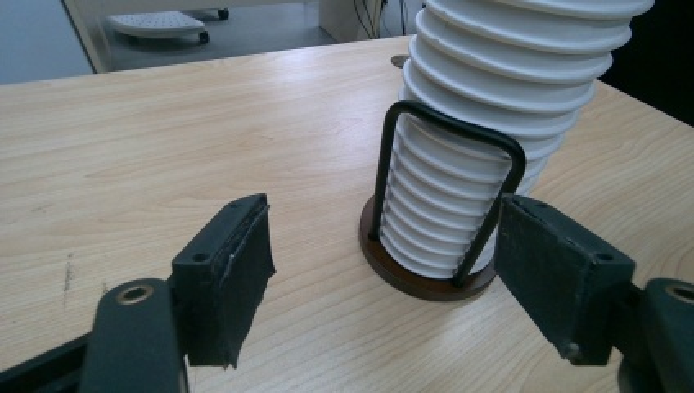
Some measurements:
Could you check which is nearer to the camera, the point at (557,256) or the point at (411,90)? The point at (557,256).
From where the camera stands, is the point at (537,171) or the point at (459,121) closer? The point at (459,121).
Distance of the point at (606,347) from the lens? 3 inches.
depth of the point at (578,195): 13 inches.
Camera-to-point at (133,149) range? 12 inches.
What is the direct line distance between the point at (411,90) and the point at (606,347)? 5 inches.
